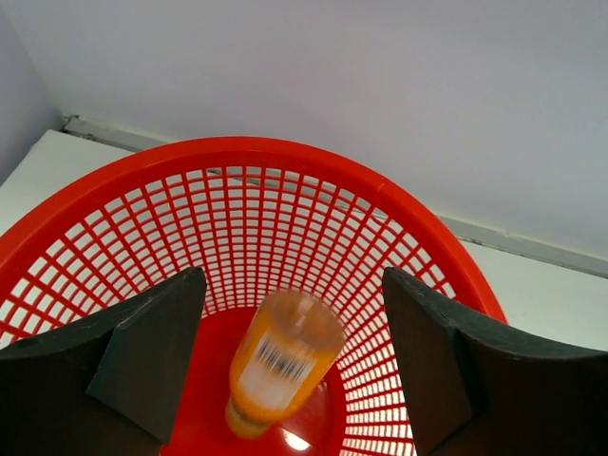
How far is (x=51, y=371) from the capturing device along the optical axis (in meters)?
0.061

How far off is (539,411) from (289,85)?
1.208 ft

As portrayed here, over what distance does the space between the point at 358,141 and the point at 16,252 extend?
331 millimetres

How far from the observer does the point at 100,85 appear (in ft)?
1.416

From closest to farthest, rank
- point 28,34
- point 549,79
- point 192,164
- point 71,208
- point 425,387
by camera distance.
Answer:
point 425,387 → point 71,208 → point 192,164 → point 549,79 → point 28,34

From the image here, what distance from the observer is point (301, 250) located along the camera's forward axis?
0.893 ft

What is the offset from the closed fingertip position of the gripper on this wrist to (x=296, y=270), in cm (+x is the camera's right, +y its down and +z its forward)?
(-0.2, 1.4, 15.4)

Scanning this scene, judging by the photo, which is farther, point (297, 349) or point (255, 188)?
point (255, 188)

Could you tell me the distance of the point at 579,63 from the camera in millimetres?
294

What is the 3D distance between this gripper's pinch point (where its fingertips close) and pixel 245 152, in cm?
9.1

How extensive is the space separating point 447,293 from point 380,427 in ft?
0.412

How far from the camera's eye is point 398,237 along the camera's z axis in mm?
216

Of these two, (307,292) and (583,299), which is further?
(583,299)

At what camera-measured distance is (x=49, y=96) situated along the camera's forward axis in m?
0.465

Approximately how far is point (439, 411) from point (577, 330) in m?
0.444

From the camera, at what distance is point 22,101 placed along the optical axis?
0.433m

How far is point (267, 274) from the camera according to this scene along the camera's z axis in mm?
302

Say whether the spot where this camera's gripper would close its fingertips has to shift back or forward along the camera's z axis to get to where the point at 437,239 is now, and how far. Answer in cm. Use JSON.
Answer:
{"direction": "forward", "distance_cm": 4.7}

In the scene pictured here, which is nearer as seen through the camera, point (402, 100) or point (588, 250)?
point (402, 100)

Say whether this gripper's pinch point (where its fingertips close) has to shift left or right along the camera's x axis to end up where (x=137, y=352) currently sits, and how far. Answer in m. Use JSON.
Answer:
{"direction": "left", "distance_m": 0.036}

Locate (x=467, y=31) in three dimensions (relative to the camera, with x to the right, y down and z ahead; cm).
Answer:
(12.8, -16.0, 29.3)

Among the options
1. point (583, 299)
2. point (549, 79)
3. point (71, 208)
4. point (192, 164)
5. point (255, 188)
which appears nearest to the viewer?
point (71, 208)

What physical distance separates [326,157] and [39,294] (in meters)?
0.166

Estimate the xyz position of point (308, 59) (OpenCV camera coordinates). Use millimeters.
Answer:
(1, -162, 345)

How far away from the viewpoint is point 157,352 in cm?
10.3

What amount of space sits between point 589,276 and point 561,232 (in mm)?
68

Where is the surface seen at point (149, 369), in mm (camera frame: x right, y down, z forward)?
(-42, 36, 98)
